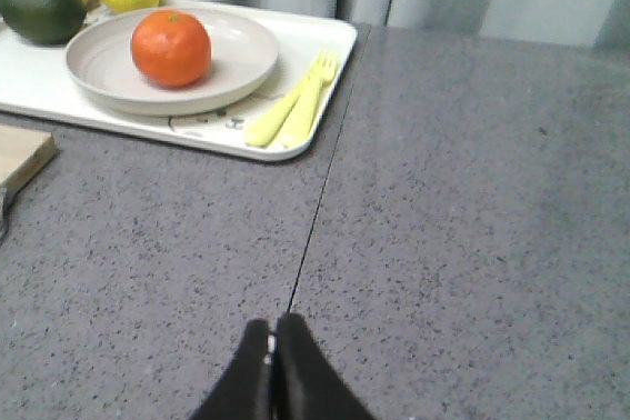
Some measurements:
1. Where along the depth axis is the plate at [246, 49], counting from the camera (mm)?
Roughly 586 millimetres
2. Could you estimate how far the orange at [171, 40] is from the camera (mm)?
Roughly 477 millimetres
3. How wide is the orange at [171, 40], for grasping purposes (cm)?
Roughly 6.9 centimetres
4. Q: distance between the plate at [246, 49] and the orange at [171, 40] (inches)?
Roughly 5.0 inches
